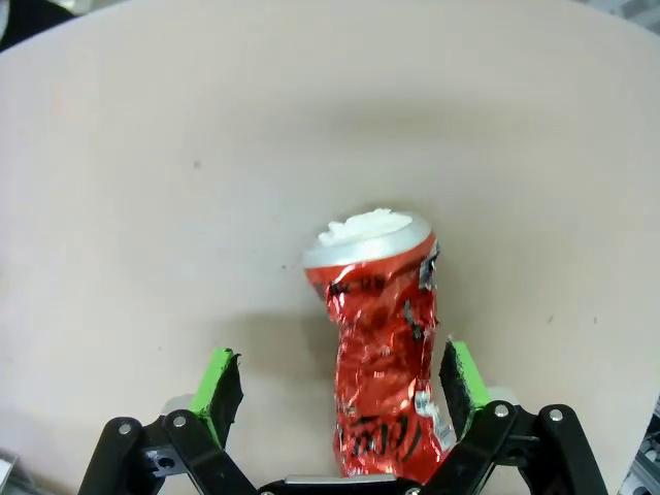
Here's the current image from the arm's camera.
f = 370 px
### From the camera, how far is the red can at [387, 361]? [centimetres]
14.0 cm

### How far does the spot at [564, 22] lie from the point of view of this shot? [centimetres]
14.9 cm

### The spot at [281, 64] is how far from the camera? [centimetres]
15.8 cm

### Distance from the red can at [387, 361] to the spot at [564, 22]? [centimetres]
20.2 cm

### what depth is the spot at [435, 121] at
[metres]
0.161 m

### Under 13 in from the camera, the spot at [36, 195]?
yes

